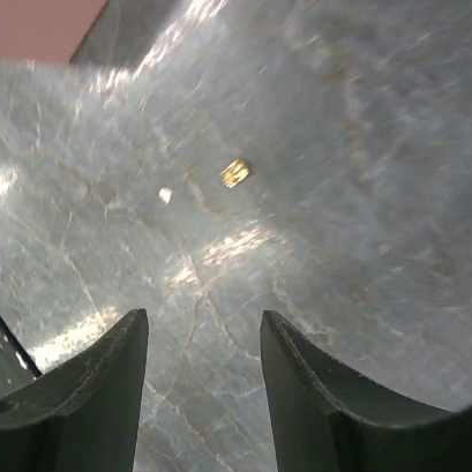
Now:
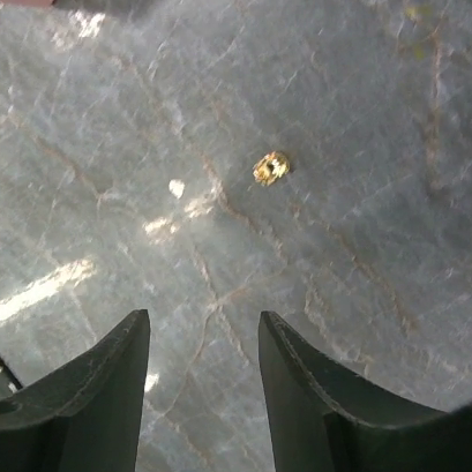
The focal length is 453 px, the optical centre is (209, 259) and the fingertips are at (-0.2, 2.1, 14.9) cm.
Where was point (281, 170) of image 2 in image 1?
[244, 174]
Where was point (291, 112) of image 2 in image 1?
[247, 129]
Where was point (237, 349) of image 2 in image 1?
[222, 329]
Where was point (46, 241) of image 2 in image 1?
[65, 246]
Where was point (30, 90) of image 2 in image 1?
[52, 126]
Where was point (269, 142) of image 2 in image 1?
[233, 153]
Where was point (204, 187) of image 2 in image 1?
[186, 192]
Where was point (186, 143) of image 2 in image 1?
[170, 159]
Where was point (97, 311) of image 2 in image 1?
[106, 304]
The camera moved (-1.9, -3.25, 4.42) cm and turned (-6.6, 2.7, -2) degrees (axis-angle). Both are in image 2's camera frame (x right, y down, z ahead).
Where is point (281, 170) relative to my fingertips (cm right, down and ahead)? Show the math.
Same point in image 1: (244, 174)
Lens distortion: small
With the camera's turn undone = (244, 174) rotated by (6.6, -2.7, 2) degrees = (227, 120)
Disparity in x = 227 − 281 = -54 px
Pixels from centre = 227 − 209 = 18 px
Depth = (focal length × move right − pixels from centre × move ahead) / disparity = (453 × (-1.9) − 18 × 4.42) / (-54) = (-860.7 − 79.56) / (-54) = -940.26 / (-54) = 17.4 cm
Right of the camera = (x − centre x) × depth / focal length = (281 − 209) × 17.4 / 453 = 2.8 cm
Down from the camera = (y − centre y) × depth / focal length = (170 − 259) × 17.4 / 453 = -3.4 cm
Offset = (right, down, depth) − fingertips = (2.8, -3.4, 17.4) − (-0.2, 2.1, 14.9) = (3.0, -5.5, 2.5) cm
Would closing now pinch that exact spot? no
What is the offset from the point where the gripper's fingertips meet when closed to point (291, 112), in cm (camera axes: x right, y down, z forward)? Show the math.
Same point in image 1: (247, 129)
Lens distortion: small
With the camera's turn undone = (247, 129) rotated by (6.6, -2.7, 2) degrees = (232, 72)
Disparity in x = 232 − 291 = -59 px
Pixels from centre = 232 − 209 = 23 px
Depth = (focal length × move right − pixels from centre × move ahead) / disparity = (453 × (-1.9) − 23 × 4.42) / (-59) = (-860.7 − 101.66) / (-59) = -962.36 / (-59) = 16.3 cm
Right of the camera = (x − centre x) × depth / focal length = (291 − 209) × 16.3 / 453 = 3.0 cm
Down from the camera = (y − centre y) × depth / focal length = (112 − 259) × 16.3 / 453 = -5.3 cm
Offset = (right, down, depth) − fingertips = (3.0, -5.3, 16.3) − (-0.2, 2.1, 14.9) = (3.2, -7.4, 1.4) cm
Would closing now pinch that exact spot? no
